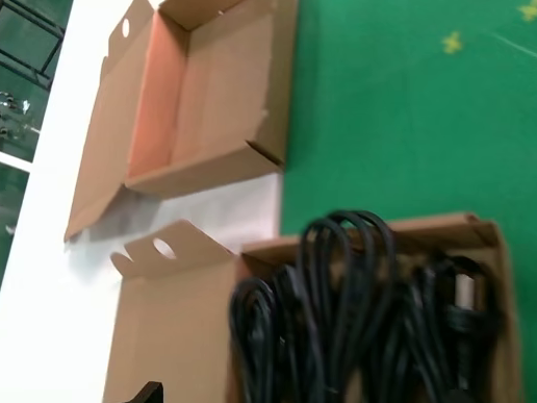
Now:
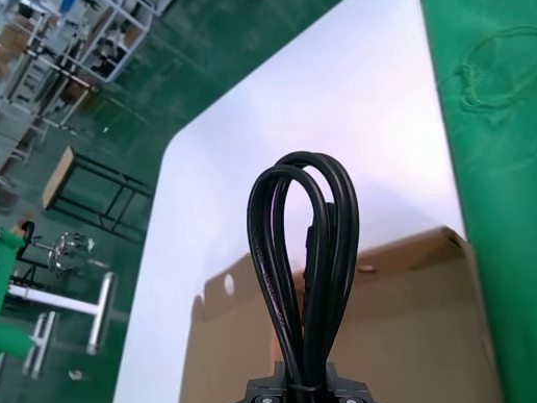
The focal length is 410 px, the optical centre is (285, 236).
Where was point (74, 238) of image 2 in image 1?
[7, 100]
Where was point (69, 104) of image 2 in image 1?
out of view
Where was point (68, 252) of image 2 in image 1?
[1, 115]
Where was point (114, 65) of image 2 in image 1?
out of view
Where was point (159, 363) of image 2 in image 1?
[68, 121]
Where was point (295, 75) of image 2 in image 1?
out of view
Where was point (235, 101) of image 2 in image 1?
out of view
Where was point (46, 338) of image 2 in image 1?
out of view
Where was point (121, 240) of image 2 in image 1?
hidden
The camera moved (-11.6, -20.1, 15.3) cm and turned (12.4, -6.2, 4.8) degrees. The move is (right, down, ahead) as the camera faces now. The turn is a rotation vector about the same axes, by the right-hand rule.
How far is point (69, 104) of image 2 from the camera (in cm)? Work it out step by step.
Same point in image 1: out of view, so can't triangulate
Depth ≈ 438.2 cm
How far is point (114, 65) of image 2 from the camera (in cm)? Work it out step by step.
Same point in image 1: out of view, so can't triangulate
Depth ≈ 417.3 cm
